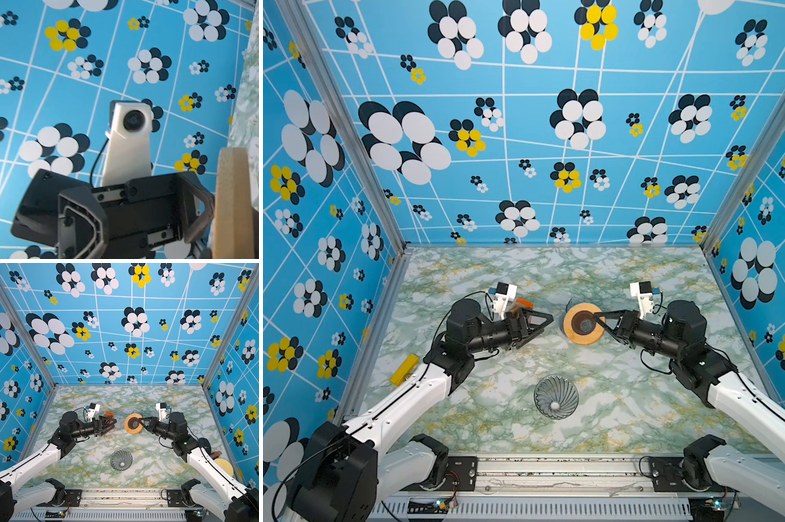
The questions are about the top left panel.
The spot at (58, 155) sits 78.2 centimetres from the camera.
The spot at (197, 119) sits 78.7 centimetres from the camera.
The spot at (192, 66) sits 78.1 centimetres from the camera.
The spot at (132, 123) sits 28.3 centimetres from the camera.
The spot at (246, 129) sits 59.7 centimetres from the camera.
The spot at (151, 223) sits 27.8 centimetres from the camera.
